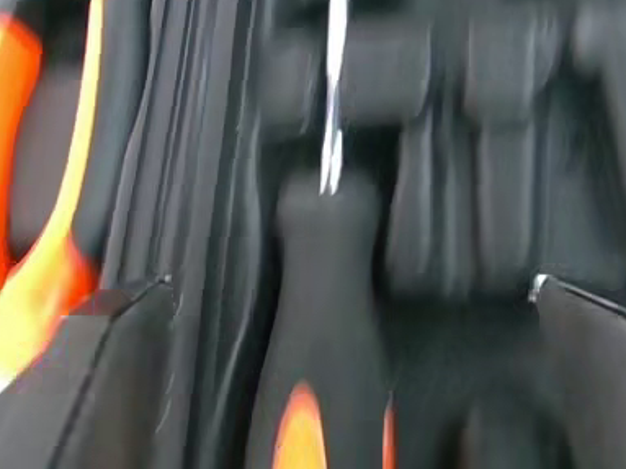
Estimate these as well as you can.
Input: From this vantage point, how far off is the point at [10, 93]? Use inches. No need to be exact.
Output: 6
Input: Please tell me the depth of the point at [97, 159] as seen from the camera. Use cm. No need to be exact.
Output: 12
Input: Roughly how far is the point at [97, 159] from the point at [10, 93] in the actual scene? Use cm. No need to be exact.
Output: 4
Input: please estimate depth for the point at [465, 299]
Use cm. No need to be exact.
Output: 11
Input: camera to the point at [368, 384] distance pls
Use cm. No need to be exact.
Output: 10
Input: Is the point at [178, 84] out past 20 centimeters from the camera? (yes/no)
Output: no
